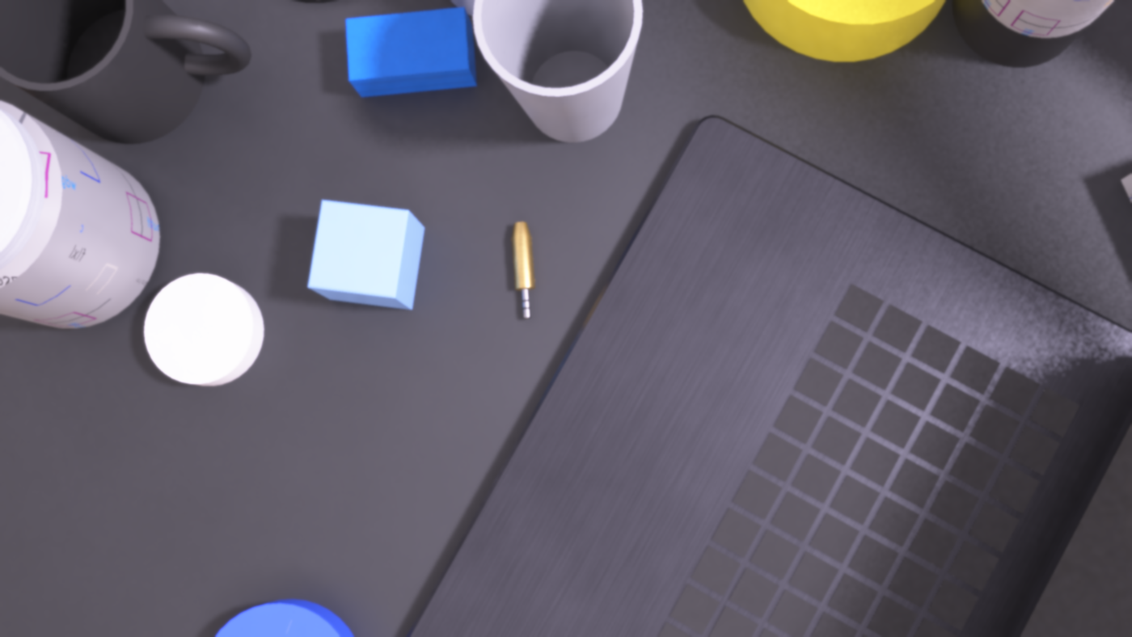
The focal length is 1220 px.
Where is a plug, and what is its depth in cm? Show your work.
Position in the image: (523, 264)
Opposite edges: (520, 222), (527, 319)
Span in the image = sqrt((527 - 520)^2 + (319 - 222)^2) = 97 px
Real span ≈ 4.5 cm
Depth = focal length * real span / span in the image = 1220 * 4.5 / 97 = 56.6 cm
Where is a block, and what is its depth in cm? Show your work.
Position in the image: (366, 255)
Opposite edges: (315, 247), (418, 261)
Span in the image = sqrt((418 - 315)^2 + (261 - 247)^2) = 104 px
Real span ≈ 4.7 cm
Depth = focal length * real span / span in the image = 1220 * 4.7 / 104 = 55.1 cm
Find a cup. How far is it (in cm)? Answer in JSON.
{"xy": [562, 58], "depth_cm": 57.9}
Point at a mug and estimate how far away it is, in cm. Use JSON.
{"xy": [131, 74], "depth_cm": 52.9}
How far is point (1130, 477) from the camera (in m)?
0.499
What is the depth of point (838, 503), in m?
0.535
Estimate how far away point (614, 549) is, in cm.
54.0
